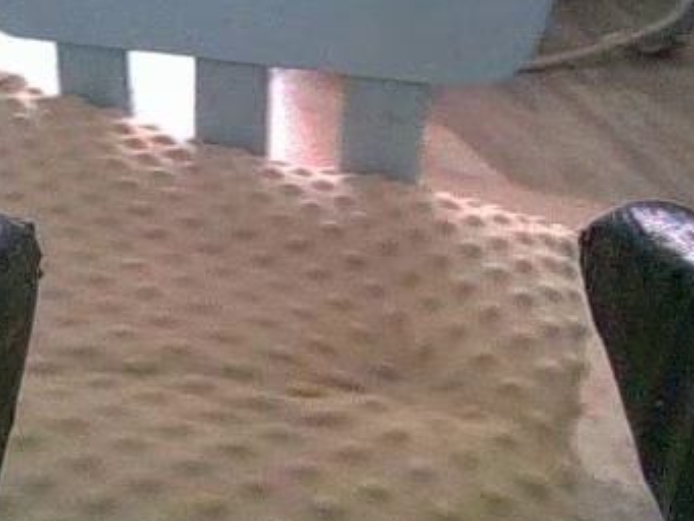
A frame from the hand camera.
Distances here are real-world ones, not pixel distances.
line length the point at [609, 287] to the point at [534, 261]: 33.9cm.
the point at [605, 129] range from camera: 118.8cm.
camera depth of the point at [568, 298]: 42.0cm.
